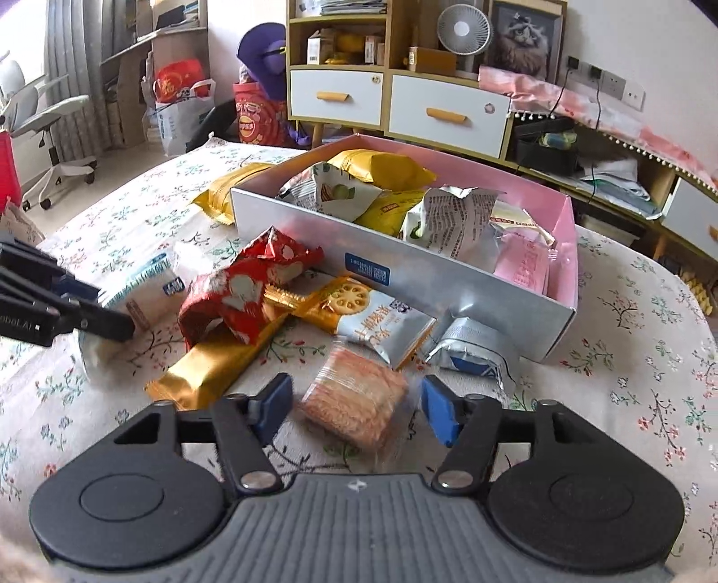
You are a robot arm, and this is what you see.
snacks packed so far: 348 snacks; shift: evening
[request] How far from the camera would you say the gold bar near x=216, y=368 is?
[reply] 16.0 centimeters
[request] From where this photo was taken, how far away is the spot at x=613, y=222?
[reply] 77.2 centimeters
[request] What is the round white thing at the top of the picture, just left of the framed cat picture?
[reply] It is a small white fan.
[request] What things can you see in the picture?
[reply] There are wrapped snacks, an open box, a table with a floral cloth, black grippers, a small fan, a framed cat picture, drawers, bags and an office chair.
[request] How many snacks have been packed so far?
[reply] 348 snacks
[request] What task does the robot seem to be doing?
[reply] Packing snacks into a box
